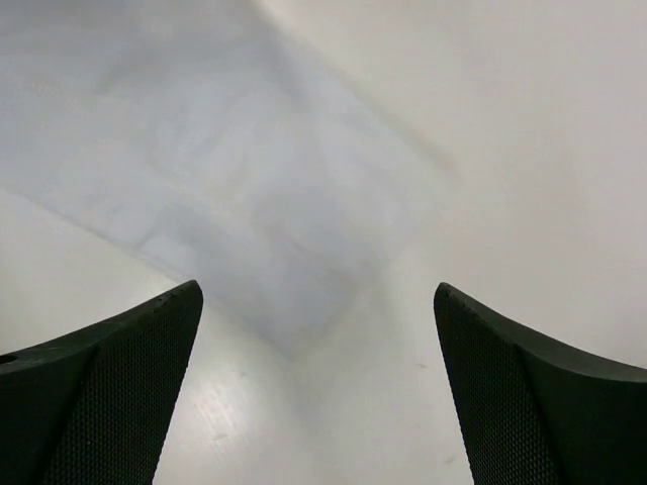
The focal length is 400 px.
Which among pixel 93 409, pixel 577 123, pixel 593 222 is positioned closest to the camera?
pixel 93 409

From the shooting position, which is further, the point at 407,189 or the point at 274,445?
the point at 274,445

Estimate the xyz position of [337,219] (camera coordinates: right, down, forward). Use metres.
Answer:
(0.004, -0.016, 0.311)

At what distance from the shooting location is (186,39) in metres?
0.262

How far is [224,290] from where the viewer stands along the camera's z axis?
0.313 m

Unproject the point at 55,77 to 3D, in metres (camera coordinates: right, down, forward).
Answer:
(-0.181, -0.106, 0.256)

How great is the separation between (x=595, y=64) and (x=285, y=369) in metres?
0.355

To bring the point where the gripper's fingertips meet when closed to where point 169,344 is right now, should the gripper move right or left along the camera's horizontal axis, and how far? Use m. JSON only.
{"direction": "left", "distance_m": 0.043}

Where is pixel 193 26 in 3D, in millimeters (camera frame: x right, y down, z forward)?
(-92, -141, 260)

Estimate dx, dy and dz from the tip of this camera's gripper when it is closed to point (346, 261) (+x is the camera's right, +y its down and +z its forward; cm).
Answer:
(1.7, -0.2, 17.3)

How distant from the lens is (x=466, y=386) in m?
0.112

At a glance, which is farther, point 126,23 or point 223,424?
point 223,424

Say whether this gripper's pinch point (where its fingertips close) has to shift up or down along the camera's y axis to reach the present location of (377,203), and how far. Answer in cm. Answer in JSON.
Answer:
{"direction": "up", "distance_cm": 4.7}

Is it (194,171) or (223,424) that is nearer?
(194,171)

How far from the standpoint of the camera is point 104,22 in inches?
9.91

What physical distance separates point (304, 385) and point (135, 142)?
0.779ft

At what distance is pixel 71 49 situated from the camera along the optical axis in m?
0.253

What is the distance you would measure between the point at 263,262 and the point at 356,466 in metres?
0.229

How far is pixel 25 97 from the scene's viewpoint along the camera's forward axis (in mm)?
257

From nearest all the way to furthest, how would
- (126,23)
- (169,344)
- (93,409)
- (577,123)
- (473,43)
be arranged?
(93,409) → (169,344) → (126,23) → (473,43) → (577,123)

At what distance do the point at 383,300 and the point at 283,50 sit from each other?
209 millimetres

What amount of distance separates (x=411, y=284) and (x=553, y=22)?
22.9 centimetres

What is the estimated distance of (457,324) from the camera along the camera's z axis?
0.120 m

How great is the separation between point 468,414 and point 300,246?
21.6 cm

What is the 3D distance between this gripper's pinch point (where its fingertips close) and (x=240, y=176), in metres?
0.168

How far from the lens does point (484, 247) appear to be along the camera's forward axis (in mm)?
339

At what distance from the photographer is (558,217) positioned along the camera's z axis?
34.2 cm
